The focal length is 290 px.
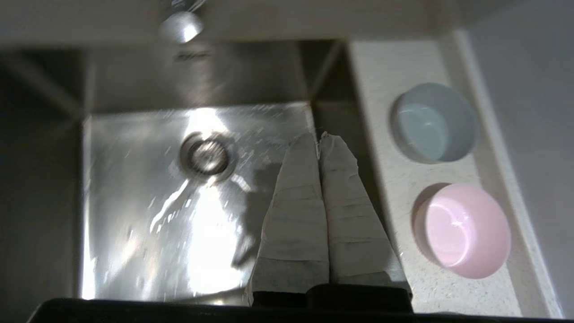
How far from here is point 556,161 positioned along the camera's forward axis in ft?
1.317

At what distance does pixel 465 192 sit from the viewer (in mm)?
411

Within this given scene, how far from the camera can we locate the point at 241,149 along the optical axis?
24.88 inches

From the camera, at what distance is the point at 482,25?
0.458m

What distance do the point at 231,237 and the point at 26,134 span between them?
0.370m

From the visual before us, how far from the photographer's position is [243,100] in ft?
2.070

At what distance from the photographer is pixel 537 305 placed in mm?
386

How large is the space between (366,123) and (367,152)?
0.045 metres

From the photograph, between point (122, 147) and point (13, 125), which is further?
point (122, 147)

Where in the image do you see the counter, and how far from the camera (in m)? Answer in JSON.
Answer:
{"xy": [395, 188], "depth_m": 0.422}

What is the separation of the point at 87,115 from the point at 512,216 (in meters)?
0.775

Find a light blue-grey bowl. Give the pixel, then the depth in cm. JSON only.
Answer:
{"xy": [432, 122], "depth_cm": 46.2}

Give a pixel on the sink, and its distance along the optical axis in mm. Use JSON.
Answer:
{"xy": [134, 251], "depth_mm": 542}

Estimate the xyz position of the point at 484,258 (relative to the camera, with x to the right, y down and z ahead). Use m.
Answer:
(0.273, 0.133, 0.397)

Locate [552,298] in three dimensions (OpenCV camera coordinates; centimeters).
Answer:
(35.4, 18.3, 38.4)

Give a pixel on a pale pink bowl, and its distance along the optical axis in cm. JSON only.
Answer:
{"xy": [466, 230], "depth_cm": 41.9}

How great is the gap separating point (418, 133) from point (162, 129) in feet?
1.646

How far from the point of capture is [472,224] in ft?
1.376

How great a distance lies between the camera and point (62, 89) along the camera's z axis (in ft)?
1.624

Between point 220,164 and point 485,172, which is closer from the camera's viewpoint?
point 485,172

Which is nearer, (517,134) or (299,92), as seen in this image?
(517,134)
